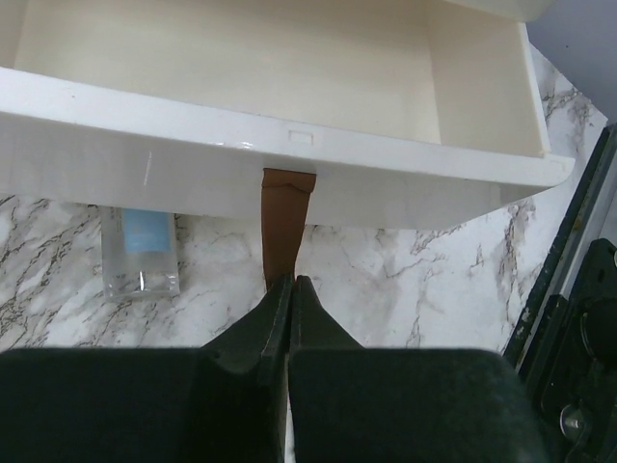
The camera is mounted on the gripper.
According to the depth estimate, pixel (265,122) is thirteen centimetres from the camera.
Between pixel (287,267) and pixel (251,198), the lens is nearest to pixel (287,267).
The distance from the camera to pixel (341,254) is twenty-nine centimetres.
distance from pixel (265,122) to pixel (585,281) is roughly thirty-eight centimetres
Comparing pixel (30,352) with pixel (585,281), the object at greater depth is pixel (585,281).
